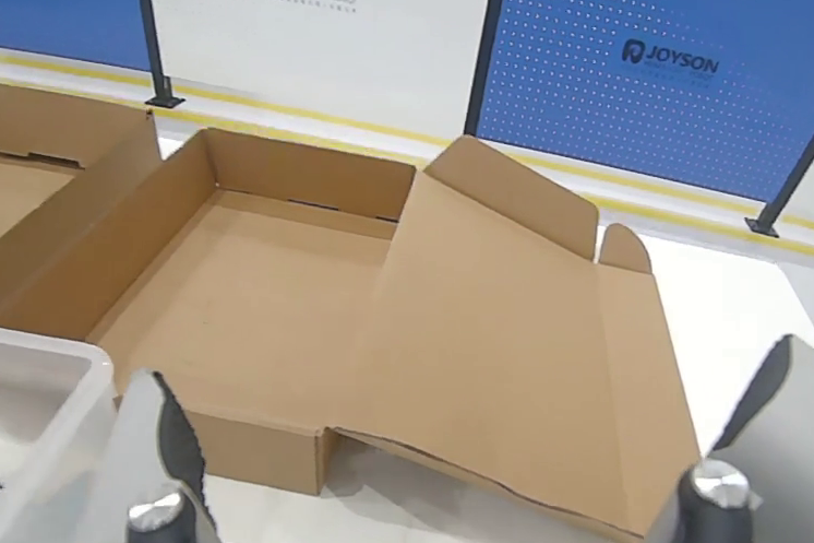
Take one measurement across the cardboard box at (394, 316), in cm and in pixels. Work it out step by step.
Physical span ~ 48.9 cm
Opposite edges: (47, 265), (673, 357)
Span in the image = sqrt((673 - 47)**2 + (357 - 265)**2) = 633 px
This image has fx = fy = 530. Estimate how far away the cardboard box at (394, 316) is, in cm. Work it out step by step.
Depth = focal length * physical span / span in the image = 530 * 48.9 / 633 = 40.9 cm
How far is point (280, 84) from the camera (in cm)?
237.2
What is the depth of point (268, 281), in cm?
45.2
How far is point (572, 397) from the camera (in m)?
0.378
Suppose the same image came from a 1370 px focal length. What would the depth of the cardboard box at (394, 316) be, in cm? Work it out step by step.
Depth = focal length * physical span / span in the image = 1370 * 48.9 / 633 = 105.8 cm
